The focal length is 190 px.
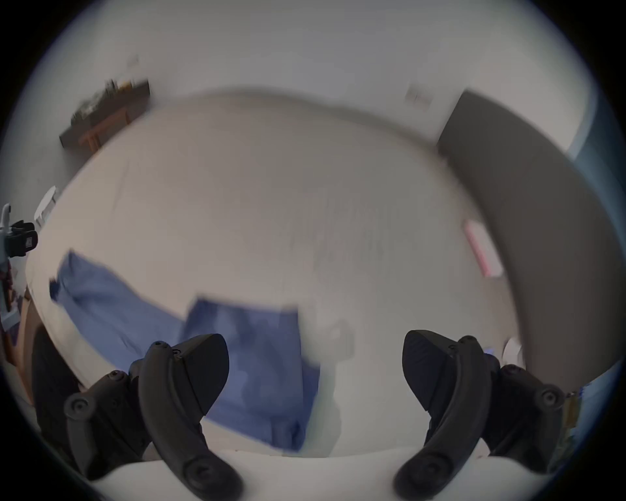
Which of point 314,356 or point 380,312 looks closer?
point 314,356

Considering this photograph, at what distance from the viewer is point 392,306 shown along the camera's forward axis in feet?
1.02

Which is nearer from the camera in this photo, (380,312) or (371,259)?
(380,312)

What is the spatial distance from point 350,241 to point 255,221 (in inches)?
7.56

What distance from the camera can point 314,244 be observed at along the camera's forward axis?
0.34 m

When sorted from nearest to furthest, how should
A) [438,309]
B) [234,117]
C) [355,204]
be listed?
[438,309], [355,204], [234,117]

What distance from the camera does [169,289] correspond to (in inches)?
9.59

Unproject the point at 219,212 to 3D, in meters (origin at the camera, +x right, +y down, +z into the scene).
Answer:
(-0.187, -0.077, 0.338)

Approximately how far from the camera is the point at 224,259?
294mm

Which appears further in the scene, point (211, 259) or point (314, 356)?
point (211, 259)

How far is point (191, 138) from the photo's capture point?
18.33 inches

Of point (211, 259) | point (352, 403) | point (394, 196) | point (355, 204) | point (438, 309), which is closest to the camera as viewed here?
point (352, 403)

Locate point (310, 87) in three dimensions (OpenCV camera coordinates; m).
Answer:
(-0.013, -1.009, 0.855)

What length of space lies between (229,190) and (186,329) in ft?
0.96

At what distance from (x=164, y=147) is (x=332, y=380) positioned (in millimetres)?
775

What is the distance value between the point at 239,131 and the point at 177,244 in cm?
45.2

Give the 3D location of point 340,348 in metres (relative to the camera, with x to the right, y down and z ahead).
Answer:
(0.043, 0.150, 0.259)

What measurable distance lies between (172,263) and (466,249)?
74.5 cm

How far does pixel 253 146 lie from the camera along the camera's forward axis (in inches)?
18.69

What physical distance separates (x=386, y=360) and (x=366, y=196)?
37.4 cm

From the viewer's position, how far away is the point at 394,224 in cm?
41.9

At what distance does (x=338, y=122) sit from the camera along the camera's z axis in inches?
27.03

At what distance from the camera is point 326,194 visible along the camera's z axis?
0.42m
